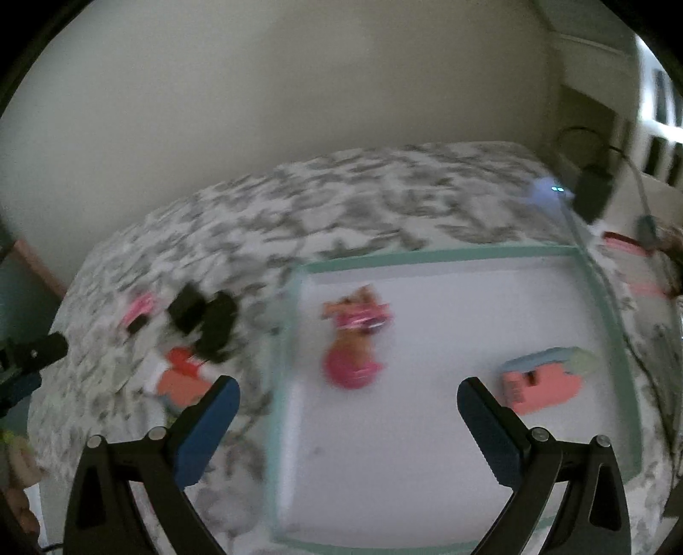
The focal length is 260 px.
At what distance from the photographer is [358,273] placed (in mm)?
247

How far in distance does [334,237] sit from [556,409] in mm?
282

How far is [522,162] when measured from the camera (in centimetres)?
33.9

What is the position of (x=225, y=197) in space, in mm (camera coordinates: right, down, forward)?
(-232, -199, 438)

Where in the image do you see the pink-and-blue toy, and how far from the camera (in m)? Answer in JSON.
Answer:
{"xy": [541, 379], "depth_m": 0.146}

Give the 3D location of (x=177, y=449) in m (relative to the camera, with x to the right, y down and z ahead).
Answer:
(-0.049, 0.043, 0.055)

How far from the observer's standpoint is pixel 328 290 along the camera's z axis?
25.5 centimetres

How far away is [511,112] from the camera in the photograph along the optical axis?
357 millimetres

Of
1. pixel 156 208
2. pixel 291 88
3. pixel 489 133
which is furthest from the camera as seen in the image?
pixel 156 208

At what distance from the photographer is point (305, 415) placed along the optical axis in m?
0.192

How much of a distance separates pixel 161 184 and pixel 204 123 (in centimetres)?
20.8

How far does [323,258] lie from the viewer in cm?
28.6

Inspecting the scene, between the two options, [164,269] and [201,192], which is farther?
[201,192]

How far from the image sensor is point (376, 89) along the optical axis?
0.371 metres

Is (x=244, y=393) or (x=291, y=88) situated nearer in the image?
(x=244, y=393)

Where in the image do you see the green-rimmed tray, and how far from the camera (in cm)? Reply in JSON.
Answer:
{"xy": [430, 257], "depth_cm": 22.7}

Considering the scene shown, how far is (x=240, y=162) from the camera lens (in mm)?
479

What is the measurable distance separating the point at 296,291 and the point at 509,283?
0.662ft

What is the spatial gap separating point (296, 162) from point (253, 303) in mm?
324
